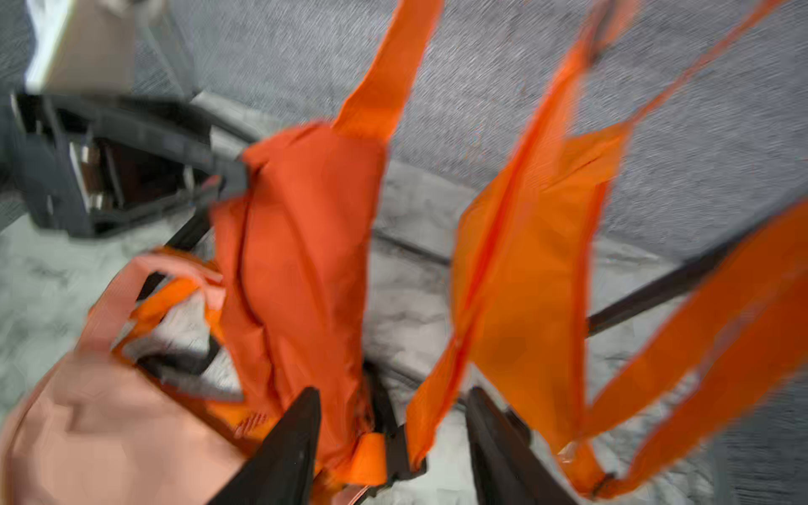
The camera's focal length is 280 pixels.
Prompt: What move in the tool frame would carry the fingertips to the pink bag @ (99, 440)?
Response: left 28.0 centimeters; down 18.6 centimeters; forward 9.7 centimeters

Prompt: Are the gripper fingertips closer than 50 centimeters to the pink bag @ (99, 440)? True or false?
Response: true

